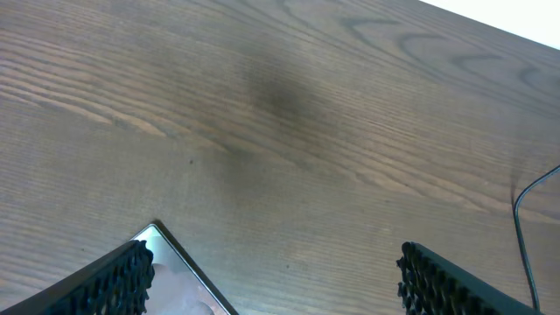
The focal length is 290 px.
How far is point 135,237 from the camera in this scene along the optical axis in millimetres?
295

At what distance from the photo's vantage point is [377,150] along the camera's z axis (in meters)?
0.390

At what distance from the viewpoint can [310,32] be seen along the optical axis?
1.381ft

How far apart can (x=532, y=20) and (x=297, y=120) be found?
47.7 cm

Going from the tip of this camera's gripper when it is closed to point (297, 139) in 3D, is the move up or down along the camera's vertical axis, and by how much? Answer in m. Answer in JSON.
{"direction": "up", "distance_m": 0.058}

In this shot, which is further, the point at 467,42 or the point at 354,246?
the point at 467,42

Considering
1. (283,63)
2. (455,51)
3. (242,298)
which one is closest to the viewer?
(242,298)

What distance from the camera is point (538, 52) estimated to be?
52.5cm

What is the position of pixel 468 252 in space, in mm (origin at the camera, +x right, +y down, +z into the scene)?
(250, 127, 379)

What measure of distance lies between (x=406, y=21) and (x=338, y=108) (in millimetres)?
221

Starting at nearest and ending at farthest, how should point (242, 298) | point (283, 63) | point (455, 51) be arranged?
point (242, 298) < point (283, 63) < point (455, 51)

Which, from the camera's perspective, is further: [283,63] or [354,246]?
[283,63]

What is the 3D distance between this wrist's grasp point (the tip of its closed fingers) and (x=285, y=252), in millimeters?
243

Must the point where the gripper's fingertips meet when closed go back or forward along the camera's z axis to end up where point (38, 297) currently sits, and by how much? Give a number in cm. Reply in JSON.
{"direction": "back", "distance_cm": 3.4}

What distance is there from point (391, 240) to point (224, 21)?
36.9cm

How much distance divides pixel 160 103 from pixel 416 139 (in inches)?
13.74

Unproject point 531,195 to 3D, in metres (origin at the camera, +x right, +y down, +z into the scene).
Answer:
(0.379, 0.057, 0.428)

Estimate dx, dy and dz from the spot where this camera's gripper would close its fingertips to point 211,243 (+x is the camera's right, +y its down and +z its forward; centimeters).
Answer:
(-7.7, 6.0, 21.6)

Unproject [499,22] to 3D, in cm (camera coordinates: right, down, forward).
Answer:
(39.2, -24.5, 50.8)

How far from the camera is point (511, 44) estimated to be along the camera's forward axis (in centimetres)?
51.6

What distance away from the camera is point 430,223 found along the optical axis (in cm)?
37.8

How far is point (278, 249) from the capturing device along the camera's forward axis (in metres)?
0.325

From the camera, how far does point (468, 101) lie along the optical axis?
45.3cm

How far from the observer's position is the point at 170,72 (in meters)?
0.356

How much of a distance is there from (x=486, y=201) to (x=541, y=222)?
94mm

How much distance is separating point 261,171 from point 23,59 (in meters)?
0.300

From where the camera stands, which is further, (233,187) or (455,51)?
(455,51)
